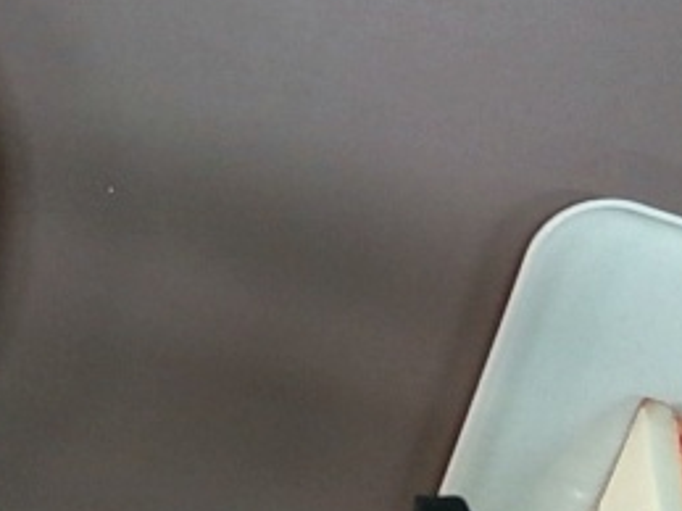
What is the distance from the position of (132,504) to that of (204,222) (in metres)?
0.134

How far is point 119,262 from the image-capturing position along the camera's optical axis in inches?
17.40

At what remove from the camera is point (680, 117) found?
430 mm

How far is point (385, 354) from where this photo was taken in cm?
45.1

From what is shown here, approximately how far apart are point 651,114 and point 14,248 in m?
0.274

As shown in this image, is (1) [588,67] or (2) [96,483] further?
(2) [96,483]

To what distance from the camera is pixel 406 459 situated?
462mm

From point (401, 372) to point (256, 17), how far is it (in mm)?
163

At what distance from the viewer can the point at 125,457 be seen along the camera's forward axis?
1.513 feet

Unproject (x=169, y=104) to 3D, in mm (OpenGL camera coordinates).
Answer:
(-73, 64, -427)

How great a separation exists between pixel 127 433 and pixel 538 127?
22.1cm

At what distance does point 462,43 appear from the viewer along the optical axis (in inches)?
16.66

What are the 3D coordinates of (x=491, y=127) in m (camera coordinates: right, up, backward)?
(0.060, 0.053, -0.431)

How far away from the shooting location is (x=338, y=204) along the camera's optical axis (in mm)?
437

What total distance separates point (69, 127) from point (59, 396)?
122mm

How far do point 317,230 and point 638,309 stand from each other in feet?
0.440

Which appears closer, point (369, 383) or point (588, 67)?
point (588, 67)

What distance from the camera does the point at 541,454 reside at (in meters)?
0.458

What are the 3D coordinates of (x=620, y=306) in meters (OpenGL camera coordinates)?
(0.112, -0.020, -0.444)

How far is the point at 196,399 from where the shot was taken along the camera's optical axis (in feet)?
1.495
